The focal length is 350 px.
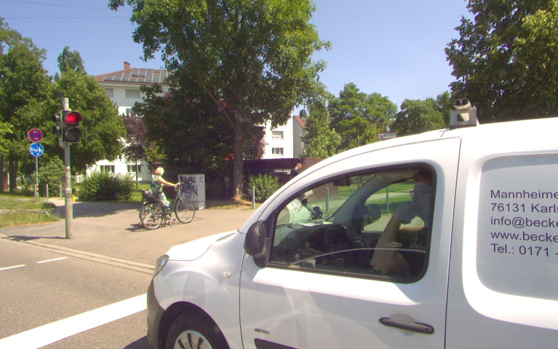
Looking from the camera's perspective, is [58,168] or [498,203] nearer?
[498,203]

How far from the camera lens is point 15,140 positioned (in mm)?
33294

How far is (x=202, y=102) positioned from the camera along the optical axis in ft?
59.7

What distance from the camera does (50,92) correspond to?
3348cm

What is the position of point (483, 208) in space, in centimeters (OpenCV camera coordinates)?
(85, 13, 146)

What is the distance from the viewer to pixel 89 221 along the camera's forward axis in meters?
11.2

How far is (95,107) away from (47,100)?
477 cm

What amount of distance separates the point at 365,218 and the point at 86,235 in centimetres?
813

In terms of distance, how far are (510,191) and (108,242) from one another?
27.4 feet

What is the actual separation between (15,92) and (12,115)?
238cm

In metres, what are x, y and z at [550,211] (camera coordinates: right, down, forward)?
(1.07, 0.14, 1.39)

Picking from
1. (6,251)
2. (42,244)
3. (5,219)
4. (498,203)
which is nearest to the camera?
(498,203)

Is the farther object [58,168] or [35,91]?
[35,91]

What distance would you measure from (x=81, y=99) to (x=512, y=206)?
32547 mm

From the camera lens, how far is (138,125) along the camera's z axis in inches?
1441

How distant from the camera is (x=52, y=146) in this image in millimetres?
27525

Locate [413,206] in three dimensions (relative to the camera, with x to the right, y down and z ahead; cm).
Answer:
(72, 17, 189)

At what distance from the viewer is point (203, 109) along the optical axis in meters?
15.4

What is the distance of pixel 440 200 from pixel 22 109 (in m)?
39.9

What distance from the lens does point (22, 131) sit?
32640mm

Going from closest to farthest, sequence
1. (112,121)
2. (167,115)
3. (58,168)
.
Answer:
(167,115), (58,168), (112,121)

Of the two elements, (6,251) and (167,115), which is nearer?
(6,251)

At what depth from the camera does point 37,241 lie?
8.36 metres
